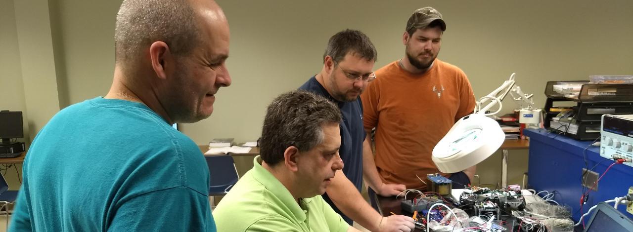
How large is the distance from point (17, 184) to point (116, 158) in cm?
498

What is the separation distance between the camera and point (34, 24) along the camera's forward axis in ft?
13.4

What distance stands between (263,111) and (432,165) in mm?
2528

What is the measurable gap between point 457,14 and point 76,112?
424 cm

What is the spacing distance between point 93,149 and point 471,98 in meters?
2.17

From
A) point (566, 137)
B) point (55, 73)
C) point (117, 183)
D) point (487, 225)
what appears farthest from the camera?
point (55, 73)

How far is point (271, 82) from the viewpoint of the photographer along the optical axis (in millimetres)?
4410

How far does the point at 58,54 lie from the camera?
13.9 ft

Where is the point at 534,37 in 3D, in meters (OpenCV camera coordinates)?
(2.31, -0.83, 4.32)

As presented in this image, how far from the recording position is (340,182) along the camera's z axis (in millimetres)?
1560

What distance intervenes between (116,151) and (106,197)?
6 cm

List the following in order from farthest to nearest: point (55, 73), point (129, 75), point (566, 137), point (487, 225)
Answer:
1. point (55, 73)
2. point (566, 137)
3. point (487, 225)
4. point (129, 75)

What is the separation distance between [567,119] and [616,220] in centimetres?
67

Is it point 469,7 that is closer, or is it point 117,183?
point 117,183

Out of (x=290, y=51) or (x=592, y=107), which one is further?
(x=290, y=51)

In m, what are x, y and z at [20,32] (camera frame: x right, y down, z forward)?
(-2.97, -0.84, 4.08)

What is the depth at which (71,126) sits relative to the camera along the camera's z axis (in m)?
0.60

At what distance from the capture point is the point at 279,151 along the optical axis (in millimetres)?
1119

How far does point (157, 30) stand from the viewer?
610 millimetres

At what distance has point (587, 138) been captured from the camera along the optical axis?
5.62 feet

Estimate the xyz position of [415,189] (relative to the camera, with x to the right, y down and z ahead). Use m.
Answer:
(0.50, 0.37, 2.06)

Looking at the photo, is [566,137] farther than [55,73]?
No

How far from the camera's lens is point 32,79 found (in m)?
4.16
